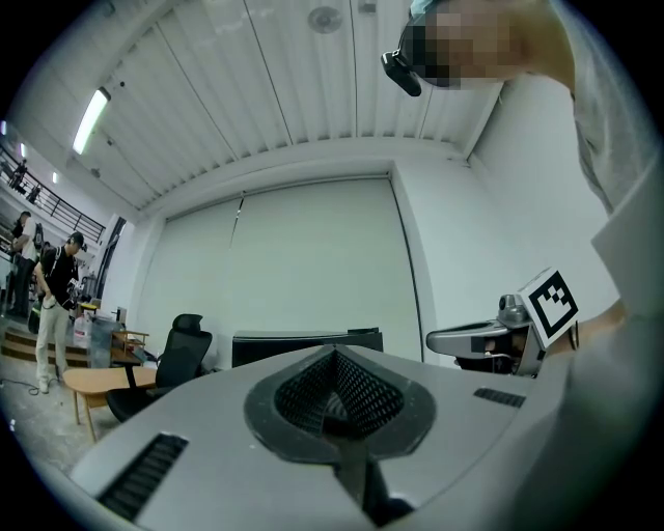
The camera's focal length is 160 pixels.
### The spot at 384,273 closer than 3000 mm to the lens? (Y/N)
Y.

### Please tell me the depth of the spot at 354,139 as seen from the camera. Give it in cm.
That's 143.8 cm.

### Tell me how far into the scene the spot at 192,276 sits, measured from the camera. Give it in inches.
Around 56.7 in.

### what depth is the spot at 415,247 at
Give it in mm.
That's 1169 mm.

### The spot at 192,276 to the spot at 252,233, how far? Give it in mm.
Close to 901 mm.

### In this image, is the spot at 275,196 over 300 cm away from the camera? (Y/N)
N.

